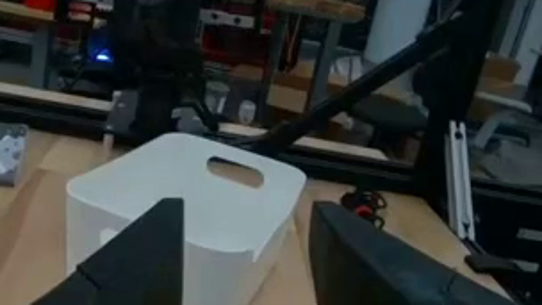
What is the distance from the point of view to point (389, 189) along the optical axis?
78.7 centimetres

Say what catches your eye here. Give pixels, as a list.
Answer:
- tray (184, 207)

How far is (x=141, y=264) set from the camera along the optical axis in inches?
3.00

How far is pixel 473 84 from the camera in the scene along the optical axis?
2.431ft

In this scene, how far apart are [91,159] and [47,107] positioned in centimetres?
15.4

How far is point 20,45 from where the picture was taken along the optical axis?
340.1 cm

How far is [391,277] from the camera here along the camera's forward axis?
7.6cm

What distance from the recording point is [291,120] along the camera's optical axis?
2.422ft

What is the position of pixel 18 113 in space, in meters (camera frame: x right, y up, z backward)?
(-0.326, 0.050, -0.710)

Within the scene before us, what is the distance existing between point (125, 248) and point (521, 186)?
783 mm

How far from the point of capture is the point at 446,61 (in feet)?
2.405

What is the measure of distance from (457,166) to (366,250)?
2.206 ft

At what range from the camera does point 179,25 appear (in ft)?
1.579

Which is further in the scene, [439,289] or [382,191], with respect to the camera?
[382,191]

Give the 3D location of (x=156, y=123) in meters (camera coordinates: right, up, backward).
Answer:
(-0.145, 0.036, -0.711)

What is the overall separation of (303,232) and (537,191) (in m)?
0.359
